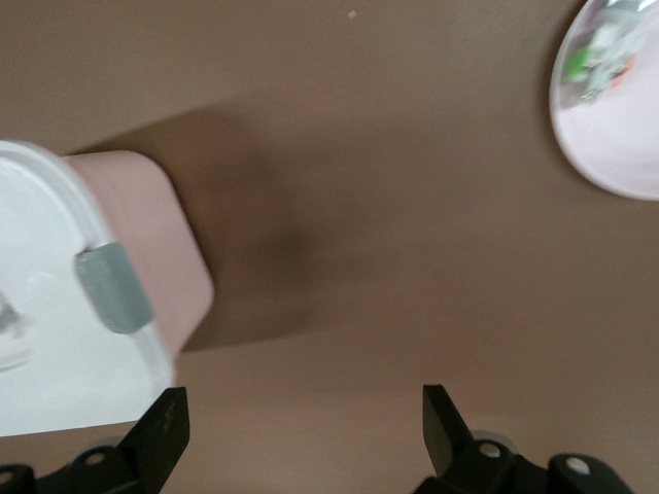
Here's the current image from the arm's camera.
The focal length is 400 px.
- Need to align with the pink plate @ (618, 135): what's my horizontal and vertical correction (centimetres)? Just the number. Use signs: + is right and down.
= (24.3, -13.2)
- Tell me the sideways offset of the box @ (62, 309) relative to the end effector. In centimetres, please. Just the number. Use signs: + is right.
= -18.8
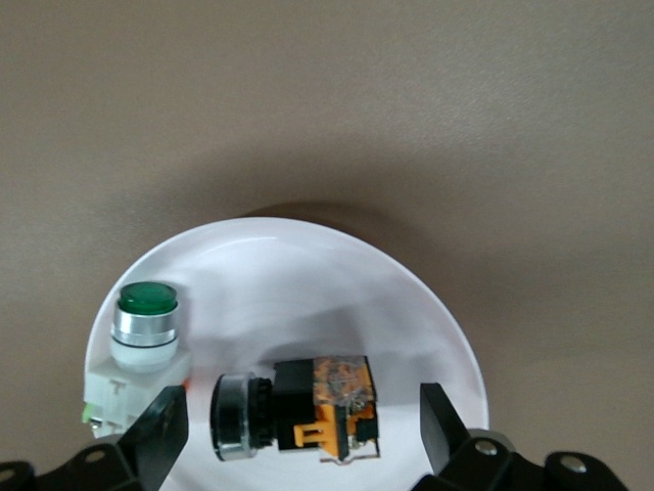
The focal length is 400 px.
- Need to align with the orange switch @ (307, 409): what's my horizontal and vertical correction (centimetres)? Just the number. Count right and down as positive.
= (0.2, 0.5)
